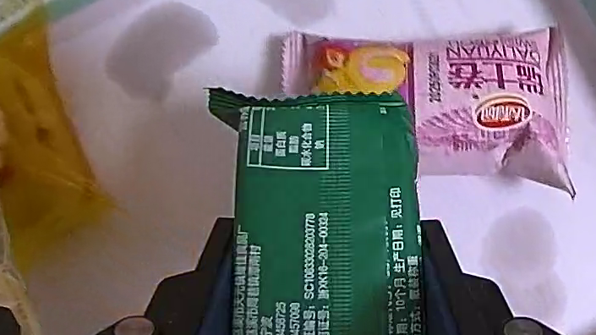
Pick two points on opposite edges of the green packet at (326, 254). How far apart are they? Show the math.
Actual size ≈ 3.9 cm
Edge pixels: (234, 259), (420, 250)
Size in the image = √((420 - 234)² + (259 - 250)²) = 186 px
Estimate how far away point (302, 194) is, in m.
0.11
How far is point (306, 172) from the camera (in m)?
0.11
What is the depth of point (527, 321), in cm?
7.6
